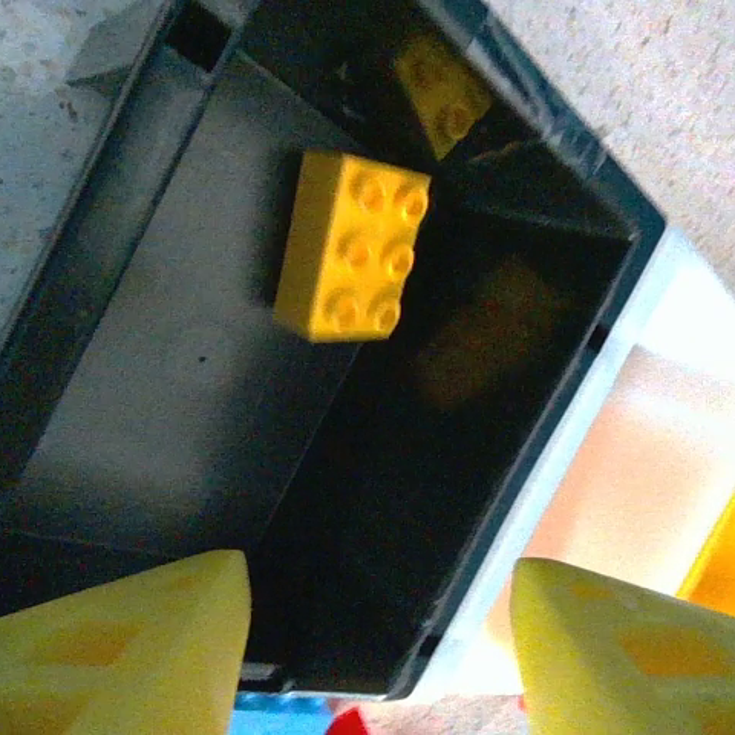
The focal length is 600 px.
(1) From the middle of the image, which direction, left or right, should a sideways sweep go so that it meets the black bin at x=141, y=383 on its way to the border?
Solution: Left
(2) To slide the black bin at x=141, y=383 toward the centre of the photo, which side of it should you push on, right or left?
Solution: Left
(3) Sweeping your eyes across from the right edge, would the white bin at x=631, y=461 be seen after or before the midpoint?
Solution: Before
